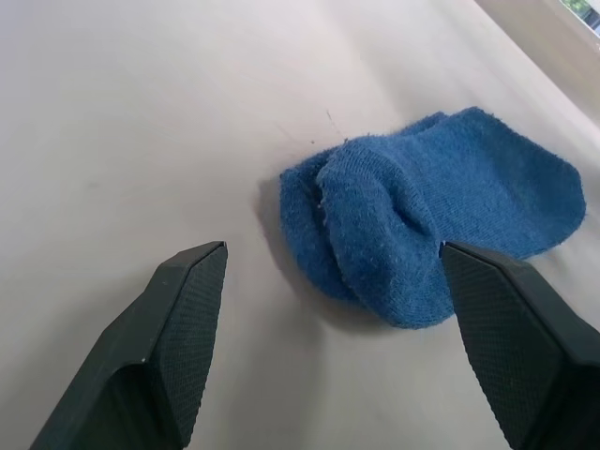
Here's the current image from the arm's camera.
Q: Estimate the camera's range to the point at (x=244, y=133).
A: 15.3 centimetres
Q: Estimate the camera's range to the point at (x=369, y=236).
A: 11.8 centimetres
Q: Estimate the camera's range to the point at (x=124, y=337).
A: 6.1 centimetres
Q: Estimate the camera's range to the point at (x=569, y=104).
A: 33.9 centimetres
